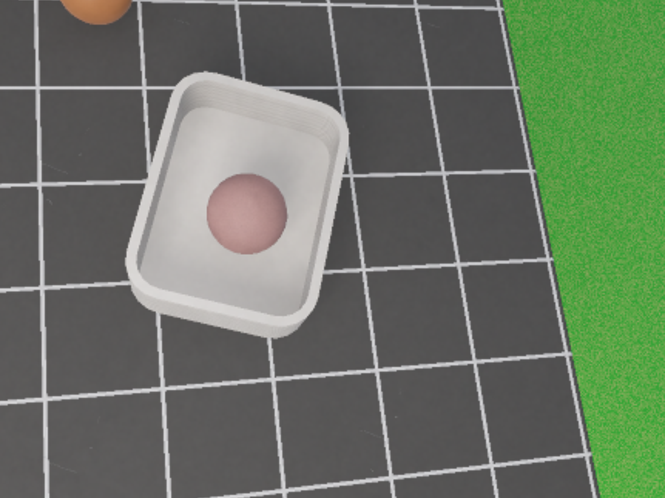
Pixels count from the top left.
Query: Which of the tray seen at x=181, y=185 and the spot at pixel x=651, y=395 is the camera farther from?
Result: the spot at pixel x=651, y=395
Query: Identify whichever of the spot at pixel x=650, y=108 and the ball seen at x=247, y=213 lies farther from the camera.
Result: the spot at pixel x=650, y=108
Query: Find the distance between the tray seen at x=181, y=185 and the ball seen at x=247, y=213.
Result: 0.061 m
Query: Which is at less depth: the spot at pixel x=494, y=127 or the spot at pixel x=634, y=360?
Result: the spot at pixel x=494, y=127
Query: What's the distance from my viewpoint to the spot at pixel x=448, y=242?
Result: 0.418 m
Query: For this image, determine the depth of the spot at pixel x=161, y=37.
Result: 0.421 m
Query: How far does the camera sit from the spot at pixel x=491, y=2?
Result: 0.481 m
